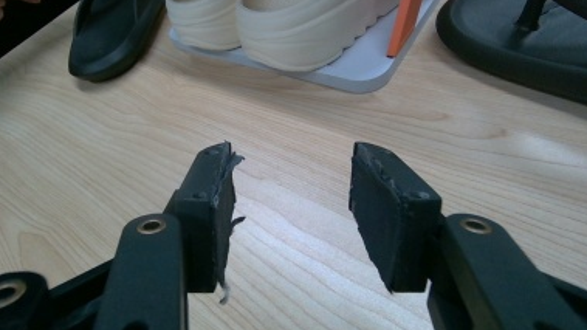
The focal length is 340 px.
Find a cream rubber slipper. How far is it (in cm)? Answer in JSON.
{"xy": [308, 6], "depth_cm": 23.0}
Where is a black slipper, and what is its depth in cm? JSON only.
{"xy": [525, 41], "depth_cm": 21.6}
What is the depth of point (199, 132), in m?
0.274
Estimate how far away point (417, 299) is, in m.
0.162
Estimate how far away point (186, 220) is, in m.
0.074
